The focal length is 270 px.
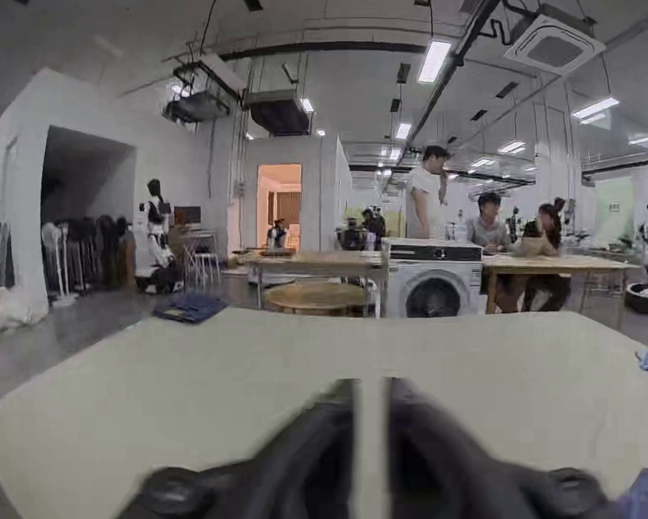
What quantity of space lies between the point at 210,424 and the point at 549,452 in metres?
0.639

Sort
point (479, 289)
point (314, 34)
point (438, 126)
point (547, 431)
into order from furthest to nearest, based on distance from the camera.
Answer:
point (438, 126), point (314, 34), point (479, 289), point (547, 431)

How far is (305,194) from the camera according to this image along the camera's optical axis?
6.423 metres

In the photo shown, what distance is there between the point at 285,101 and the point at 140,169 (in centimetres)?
301.1

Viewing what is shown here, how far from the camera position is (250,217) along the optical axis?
259.58 inches

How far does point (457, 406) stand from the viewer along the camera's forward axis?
481mm

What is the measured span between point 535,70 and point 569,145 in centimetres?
218.7

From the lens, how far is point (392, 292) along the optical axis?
1.536 metres

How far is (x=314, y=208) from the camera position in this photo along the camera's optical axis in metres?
6.450

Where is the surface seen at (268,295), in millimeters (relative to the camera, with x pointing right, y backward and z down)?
(-411, -1960, 259)

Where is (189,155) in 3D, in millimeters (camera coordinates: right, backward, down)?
(-3060, -5383, -2284)

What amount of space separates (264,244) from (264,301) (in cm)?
513.4

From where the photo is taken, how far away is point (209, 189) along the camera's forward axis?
5902 mm

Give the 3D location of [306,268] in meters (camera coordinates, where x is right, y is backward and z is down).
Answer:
(-0.105, -1.654, 0.052)

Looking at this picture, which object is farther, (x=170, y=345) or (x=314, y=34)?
(x=314, y=34)

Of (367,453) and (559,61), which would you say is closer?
(367,453)

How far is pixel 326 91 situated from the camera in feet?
25.102

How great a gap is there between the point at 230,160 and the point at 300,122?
1794 mm

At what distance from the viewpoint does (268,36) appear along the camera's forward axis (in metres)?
4.581

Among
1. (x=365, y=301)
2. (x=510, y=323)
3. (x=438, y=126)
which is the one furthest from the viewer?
(x=438, y=126)

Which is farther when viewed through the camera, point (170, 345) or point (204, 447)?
point (170, 345)

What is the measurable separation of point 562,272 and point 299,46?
171.27 inches

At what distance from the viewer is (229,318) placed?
1.054 metres
